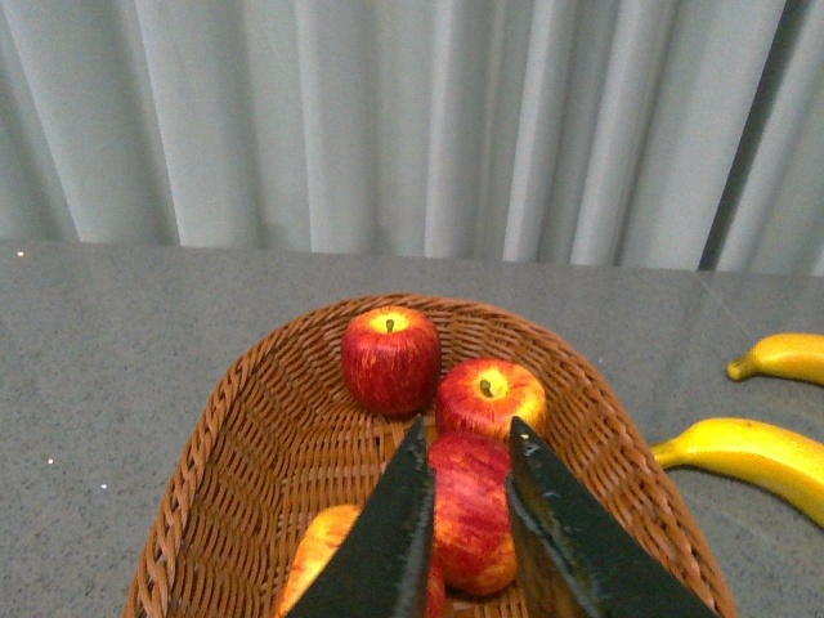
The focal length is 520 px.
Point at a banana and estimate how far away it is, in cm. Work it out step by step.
Location: (782, 354)
Edges: (775, 377), (777, 334)
Apparent size = √((777 - 775)² + (377 - 334)²) = 43 px
Physical size ≈ 3.7 cm
Depth = focal length · physical size / apparent size = 520 · 3.7 / 43 = 44.7 cm
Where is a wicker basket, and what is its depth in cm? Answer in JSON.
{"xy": [281, 447], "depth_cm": 32.9}
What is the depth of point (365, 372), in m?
0.328
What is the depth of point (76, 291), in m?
0.540
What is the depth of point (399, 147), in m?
0.608
